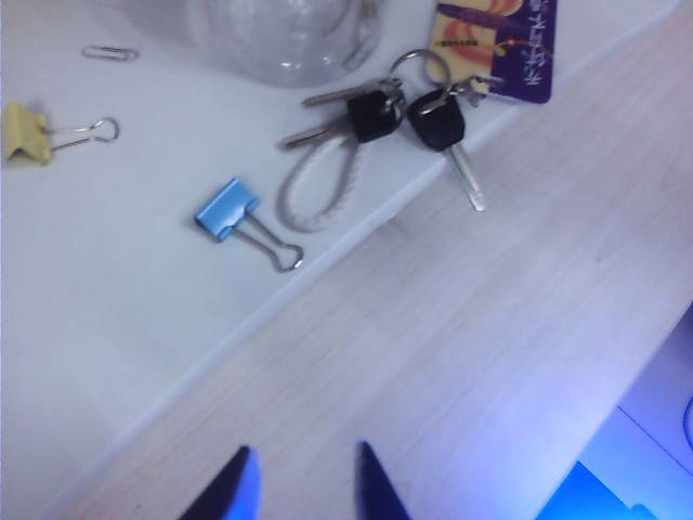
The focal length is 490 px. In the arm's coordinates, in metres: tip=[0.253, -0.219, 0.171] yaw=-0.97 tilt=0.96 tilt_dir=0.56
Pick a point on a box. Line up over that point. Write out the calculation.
Box: at (284, 42)
Spot straight below the gripper: (314, 482)
Offset right in the picture ≈ -0.028 m
Offset up in the picture ≈ 0.207 m
Picture right, in the arm's axes = (cos(yaw), sin(yaw)) = (cos(-0.97), sin(-0.97)) = (0.565, -0.825)
Picture up, in the arm's axes = (-sin(yaw), cos(yaw)) = (0.825, 0.565)
Move = offset right × picture right + offset up × picture up = -0.028 × (0.565, -0.825) + 0.207 × (0.825, 0.565) = (0.155, 0.140) m
New position = tip + move = (0.253, -0.219) + (0.155, 0.140) = (0.408, -0.079) m
Distance to move = √(0.155² + 0.140²) = 0.209 m
Lined up before the move (within 0.02 m)? 0.209 ≥ 0.02, so no
